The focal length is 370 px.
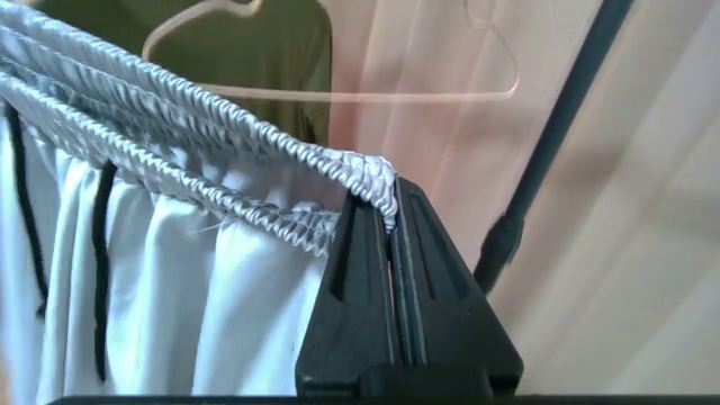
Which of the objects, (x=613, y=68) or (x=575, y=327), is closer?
(x=613, y=68)

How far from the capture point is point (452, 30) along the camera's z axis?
1.717 ft

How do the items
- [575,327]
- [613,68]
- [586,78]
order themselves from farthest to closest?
[575,327] > [613,68] > [586,78]

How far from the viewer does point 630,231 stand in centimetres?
55.3

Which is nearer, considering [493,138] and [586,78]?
[586,78]

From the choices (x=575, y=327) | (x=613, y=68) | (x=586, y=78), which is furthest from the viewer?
(x=575, y=327)

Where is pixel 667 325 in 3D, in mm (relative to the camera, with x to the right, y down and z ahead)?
(512, 205, 595)

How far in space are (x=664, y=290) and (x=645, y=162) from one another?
0.737 ft

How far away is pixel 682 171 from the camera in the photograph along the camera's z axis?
1.623ft

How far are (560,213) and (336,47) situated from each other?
1.477ft

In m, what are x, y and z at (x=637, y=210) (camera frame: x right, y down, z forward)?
(0.415, 0.013, 0.536)

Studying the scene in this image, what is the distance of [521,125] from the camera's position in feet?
1.789

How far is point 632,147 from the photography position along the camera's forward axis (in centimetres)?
50.4

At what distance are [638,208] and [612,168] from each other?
77 mm

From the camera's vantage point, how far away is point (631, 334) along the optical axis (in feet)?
2.051

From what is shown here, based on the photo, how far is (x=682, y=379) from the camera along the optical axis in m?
0.629

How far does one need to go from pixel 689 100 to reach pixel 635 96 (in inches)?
2.34

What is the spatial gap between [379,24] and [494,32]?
6.63 inches

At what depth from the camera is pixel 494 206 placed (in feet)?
2.025

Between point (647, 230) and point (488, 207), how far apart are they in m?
0.230

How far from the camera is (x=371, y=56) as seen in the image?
1.913 ft

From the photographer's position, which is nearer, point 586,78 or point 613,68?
point 586,78

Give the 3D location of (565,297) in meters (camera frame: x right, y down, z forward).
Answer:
(0.367, 0.170, 0.642)
